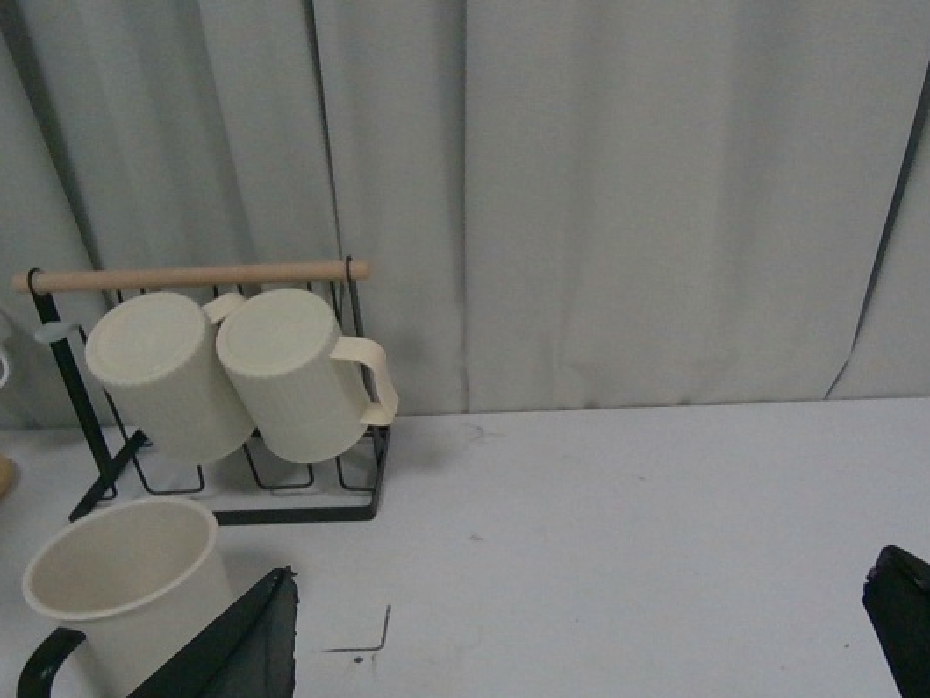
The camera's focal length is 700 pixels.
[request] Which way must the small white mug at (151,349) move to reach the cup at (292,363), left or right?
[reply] Right.
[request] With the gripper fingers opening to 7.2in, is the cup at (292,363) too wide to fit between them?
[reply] No.
